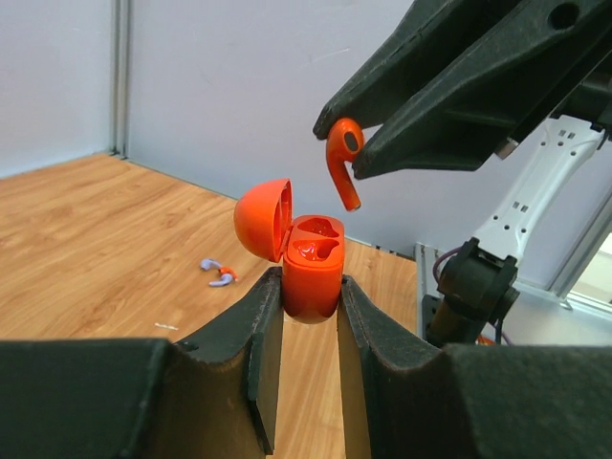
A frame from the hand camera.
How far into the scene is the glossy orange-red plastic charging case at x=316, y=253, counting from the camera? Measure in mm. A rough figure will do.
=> roughly 124 mm
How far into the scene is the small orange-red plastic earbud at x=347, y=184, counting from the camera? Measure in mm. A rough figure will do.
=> roughly 133 mm
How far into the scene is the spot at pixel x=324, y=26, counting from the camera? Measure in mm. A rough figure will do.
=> roughly 692 mm
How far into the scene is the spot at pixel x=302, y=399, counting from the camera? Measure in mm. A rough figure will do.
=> roughly 385 mm
